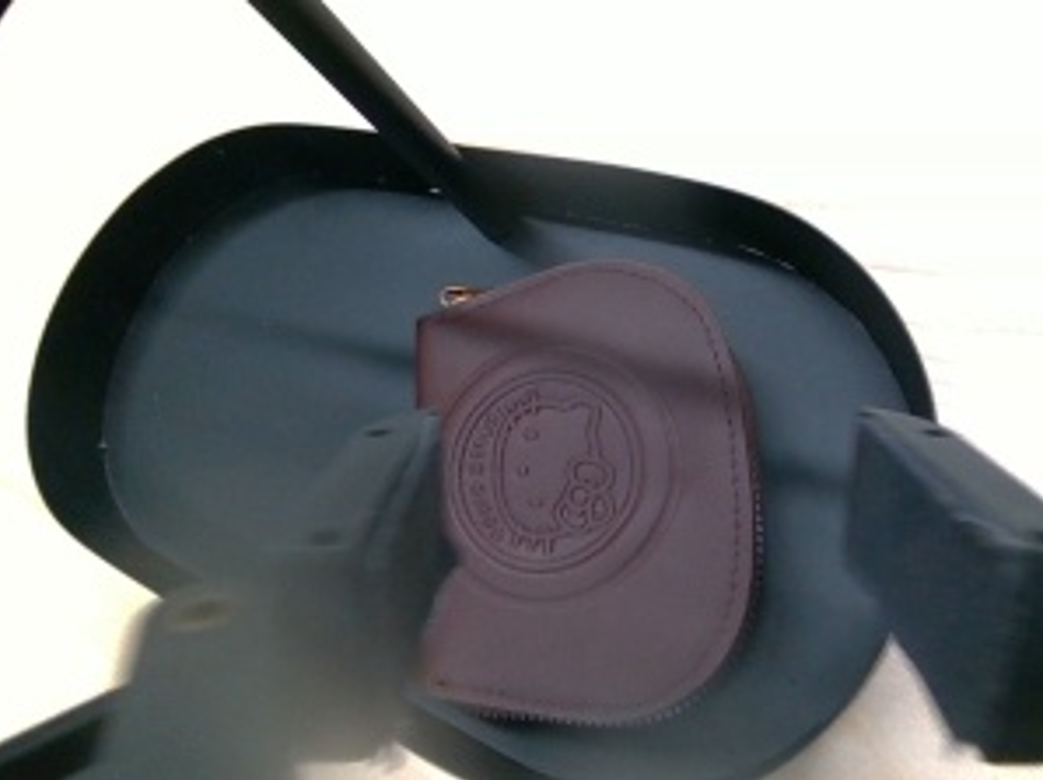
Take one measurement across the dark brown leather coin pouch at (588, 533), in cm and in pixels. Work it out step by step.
Actual size ≈ 10.7 cm
Endpoints: (585, 263), (591, 725)
Size in pixels = √((591 - 585)² + (725 - 263)²) = 462 px
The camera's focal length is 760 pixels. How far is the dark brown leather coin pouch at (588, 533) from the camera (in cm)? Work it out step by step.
Depth = focal length × actual size / size in pixels = 760 × 10.7 / 462 = 17.6 cm
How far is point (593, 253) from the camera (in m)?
0.226
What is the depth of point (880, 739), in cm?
16.2
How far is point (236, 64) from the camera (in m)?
0.334
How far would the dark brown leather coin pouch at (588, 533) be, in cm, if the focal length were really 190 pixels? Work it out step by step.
Depth = focal length × actual size / size in pixels = 190 × 10.7 / 462 = 4.4 cm
